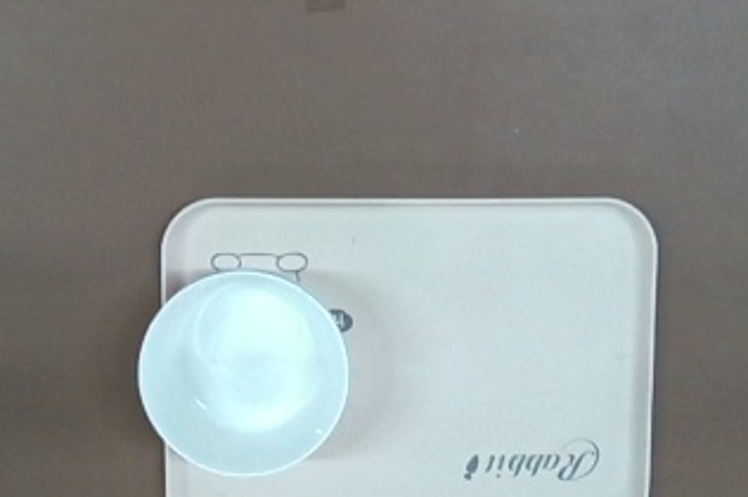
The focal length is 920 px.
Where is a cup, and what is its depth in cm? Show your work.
Position in the image: (242, 353)
Edges: (138, 372), (346, 372)
Span in the image = 346 - 138 = 208 px
True span ≈ 11.8 cm
Distance from the camera = focal length × true span / span in the image = 920 × 11.8 / 208 = 52.2 cm
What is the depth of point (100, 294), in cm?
57.1
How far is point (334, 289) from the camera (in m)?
0.57
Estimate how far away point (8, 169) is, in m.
0.56
